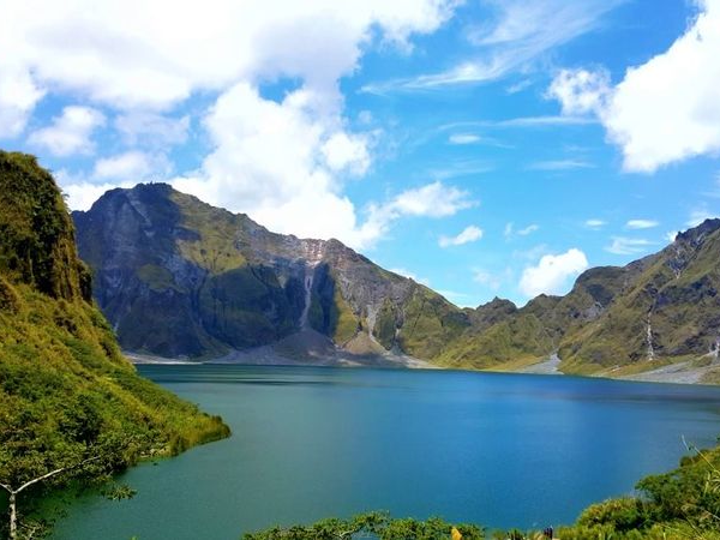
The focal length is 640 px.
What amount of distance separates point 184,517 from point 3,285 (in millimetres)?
45776

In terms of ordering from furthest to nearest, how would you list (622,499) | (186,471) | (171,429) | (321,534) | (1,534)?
(171,429) → (186,471) → (622,499) → (321,534) → (1,534)

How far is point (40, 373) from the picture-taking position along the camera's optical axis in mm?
62753

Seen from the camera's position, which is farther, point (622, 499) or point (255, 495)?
point (255, 495)

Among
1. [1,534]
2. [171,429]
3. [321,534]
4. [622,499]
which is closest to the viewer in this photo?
[1,534]

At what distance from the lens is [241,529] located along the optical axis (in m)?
46.0

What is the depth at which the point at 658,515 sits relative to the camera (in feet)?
128

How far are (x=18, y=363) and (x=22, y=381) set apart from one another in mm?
4670

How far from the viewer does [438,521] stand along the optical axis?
37.6 meters

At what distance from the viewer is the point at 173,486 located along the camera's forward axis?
5751 cm

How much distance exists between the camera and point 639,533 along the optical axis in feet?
111

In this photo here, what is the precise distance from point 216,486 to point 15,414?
17.8 m

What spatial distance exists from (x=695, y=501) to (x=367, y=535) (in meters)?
20.1

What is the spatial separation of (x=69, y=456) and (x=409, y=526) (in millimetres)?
19218

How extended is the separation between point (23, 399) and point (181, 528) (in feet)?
69.1

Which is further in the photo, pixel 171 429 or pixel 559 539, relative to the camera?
pixel 171 429

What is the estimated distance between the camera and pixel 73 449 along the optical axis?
37355 mm

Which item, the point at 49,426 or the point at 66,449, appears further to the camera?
the point at 49,426

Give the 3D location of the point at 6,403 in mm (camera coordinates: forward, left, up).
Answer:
(54526, 29285, -11114)

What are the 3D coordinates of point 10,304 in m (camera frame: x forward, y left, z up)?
(78.46, 41.72, -4.09)

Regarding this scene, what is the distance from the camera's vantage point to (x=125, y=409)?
7093cm

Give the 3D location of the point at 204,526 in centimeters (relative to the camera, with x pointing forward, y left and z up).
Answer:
(4652, 1113, -1843)

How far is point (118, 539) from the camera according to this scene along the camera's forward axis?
41948mm
